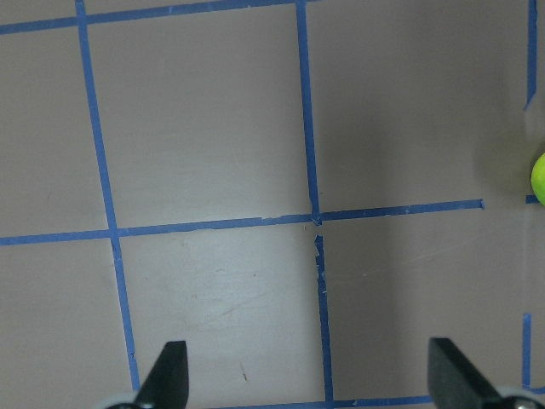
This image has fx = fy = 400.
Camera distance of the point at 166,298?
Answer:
48.7 centimetres
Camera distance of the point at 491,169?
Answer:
44.5 centimetres
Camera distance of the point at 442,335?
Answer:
48.6 centimetres
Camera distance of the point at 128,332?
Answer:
49.7 centimetres
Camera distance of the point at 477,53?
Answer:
42.1 centimetres
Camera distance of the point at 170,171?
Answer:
45.8 centimetres
